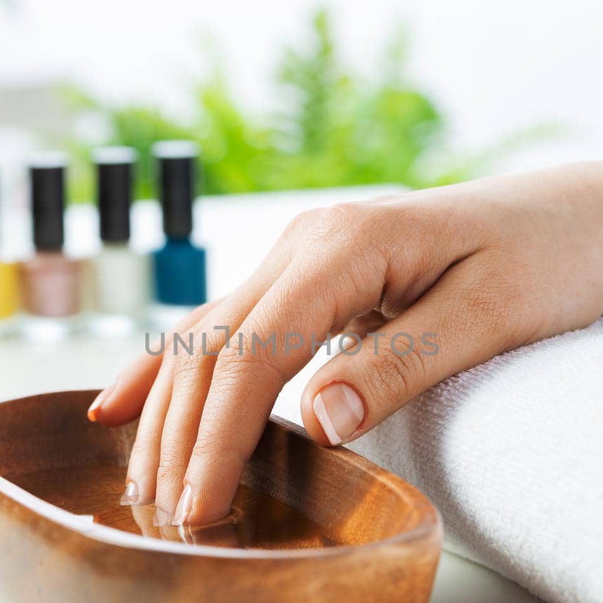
Question: The pink nail polish bottle at (49, 258) width?
Answer: 0.024m.

Question: depth from camera for the black bottle cap at (177, 186)
Answer: 0.637m.

Question: open gripper how much for the black bottle cap at (177, 186)?
Answer: 0.014m.

Question: Is it the nail polish bottle at (116, 251) or the black bottle cap at (177, 186) that's larger?
Answer: The nail polish bottle.

Question: Checking: how far is the pink nail polish bottle at (49, 258) from my camera right now?
Answer: 0.636m.

Question: Compute the real length of the pink nail polish bottle at (49, 258).
Answer: 0.076m.

Question: Can you estimate how far the teal nail polish bottle at (178, 228) is from the pink nail polish bottle at (49, 258)?
Answer: 0.056m.

Question: Length of the teal nail polish bottle at (178, 228) (longest side)?
Answer: 0.070m.

